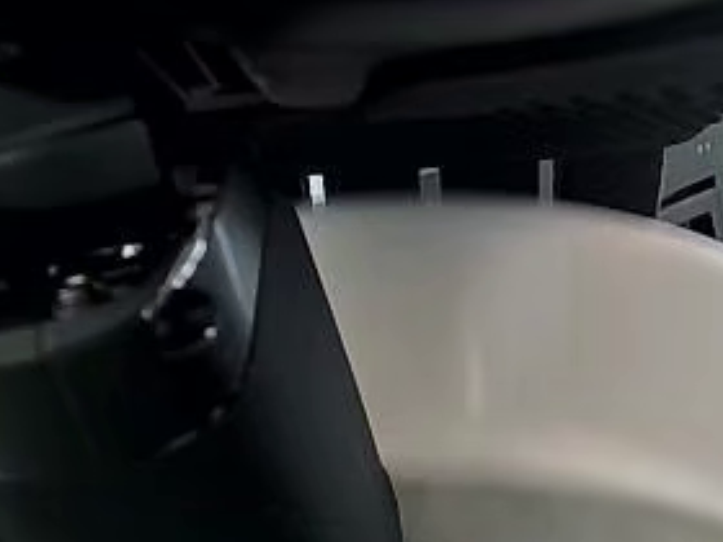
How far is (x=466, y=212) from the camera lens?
10.7 cm

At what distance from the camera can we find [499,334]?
10.6 centimetres

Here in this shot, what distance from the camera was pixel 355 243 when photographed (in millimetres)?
106

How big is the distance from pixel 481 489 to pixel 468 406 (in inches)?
0.46

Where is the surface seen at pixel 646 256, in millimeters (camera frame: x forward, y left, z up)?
(108, -40, 2)

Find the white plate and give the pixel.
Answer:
[641, 460]

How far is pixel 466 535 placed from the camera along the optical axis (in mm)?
109

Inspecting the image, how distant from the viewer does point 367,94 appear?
6.1cm

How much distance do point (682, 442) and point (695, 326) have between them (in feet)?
0.055

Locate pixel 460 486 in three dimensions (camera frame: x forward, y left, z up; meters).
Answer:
(0.104, -0.014, -0.030)

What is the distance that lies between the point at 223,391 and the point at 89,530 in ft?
0.053

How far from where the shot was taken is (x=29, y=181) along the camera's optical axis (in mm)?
60

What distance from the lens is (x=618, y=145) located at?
0.240 ft

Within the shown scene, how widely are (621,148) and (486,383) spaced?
4.2 centimetres

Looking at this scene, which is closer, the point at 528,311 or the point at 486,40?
the point at 486,40

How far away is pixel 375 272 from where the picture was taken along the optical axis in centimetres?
10.7
